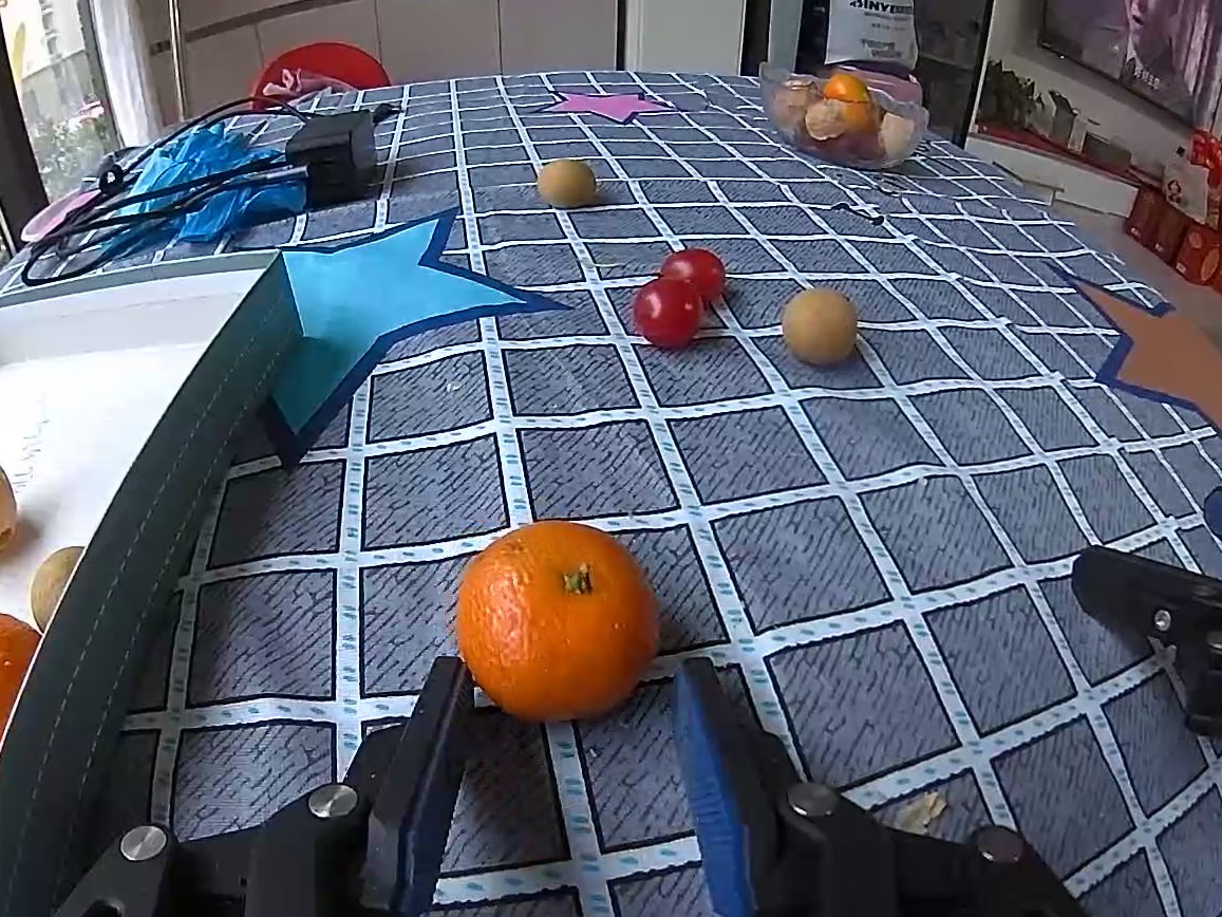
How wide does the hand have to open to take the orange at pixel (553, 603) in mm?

35 millimetres

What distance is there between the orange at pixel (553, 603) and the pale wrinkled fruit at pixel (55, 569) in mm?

113 millimetres

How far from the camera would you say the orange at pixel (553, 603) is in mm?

107 millimetres

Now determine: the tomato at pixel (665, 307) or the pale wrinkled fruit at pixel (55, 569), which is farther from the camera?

the tomato

